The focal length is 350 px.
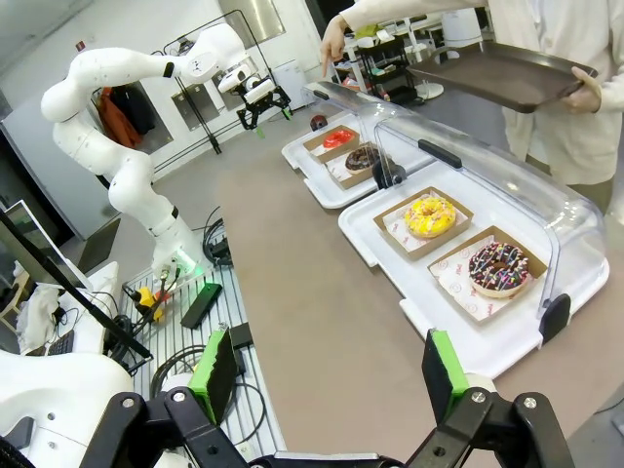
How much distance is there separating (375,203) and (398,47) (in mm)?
2681

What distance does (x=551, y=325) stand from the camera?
1.216ft

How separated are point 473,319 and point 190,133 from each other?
408.0 centimetres

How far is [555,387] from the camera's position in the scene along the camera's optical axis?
0.34m

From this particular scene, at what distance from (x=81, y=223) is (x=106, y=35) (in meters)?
2.28

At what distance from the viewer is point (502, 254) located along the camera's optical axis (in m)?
0.48

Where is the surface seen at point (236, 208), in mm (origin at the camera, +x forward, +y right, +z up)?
(987, -218, 97)

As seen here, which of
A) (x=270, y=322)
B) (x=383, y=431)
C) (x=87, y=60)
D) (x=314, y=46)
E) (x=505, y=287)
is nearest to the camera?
(x=383, y=431)

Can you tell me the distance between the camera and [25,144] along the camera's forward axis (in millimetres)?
3028

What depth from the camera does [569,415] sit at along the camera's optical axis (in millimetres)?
308

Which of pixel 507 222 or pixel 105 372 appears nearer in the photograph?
pixel 105 372

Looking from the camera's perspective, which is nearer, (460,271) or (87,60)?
(460,271)

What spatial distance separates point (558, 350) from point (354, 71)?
9.958 feet

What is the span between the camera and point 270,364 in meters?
0.55

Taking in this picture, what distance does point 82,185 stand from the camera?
355.9 cm

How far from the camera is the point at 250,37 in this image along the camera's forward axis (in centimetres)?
353.5

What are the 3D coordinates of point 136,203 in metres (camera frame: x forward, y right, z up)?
(0.910, -0.496, 0.110)

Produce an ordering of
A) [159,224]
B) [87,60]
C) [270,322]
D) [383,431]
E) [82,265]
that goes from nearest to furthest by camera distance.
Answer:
[383,431], [270,322], [87,60], [159,224], [82,265]

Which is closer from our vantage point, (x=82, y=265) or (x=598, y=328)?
(x=598, y=328)

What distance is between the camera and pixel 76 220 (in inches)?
146.23

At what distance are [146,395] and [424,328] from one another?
0.70m

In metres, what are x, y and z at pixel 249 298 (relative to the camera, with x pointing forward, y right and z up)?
(0.684, -0.126, -0.111)

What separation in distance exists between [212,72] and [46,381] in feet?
2.54
